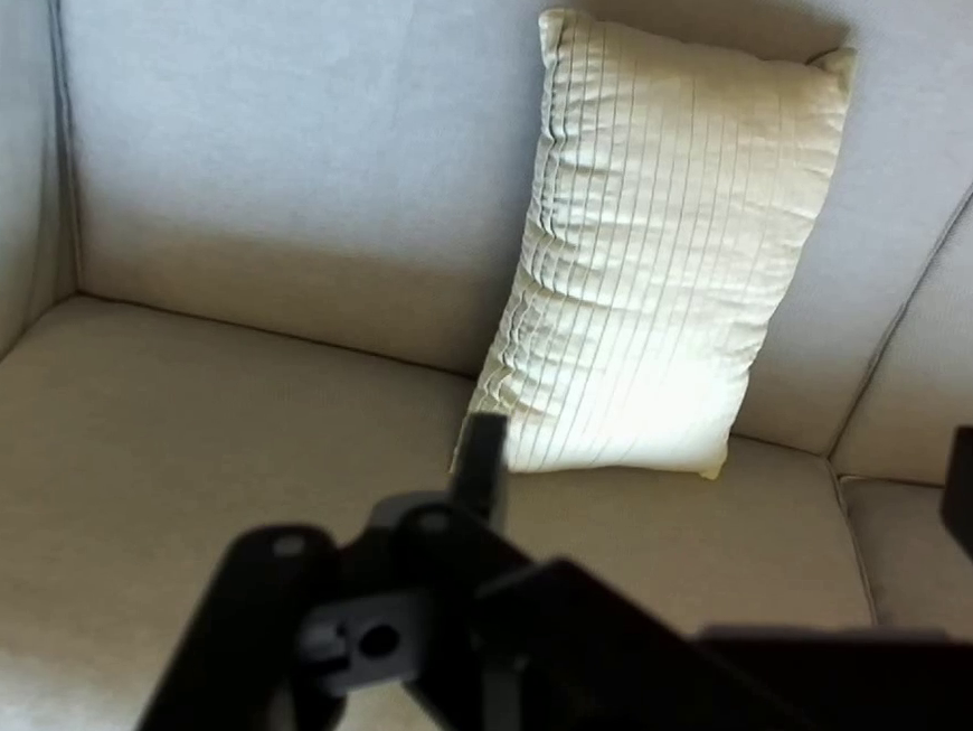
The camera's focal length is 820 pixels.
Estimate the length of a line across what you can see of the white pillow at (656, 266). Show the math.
Actual span: about 37.5 cm
Endpoints: (621, 465), (696, 46)
Span in the image = sqrt((696 - 621)^2 + (465 - 46)^2) = 426 px
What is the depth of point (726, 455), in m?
0.895
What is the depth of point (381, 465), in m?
0.749
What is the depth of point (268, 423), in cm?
75.9
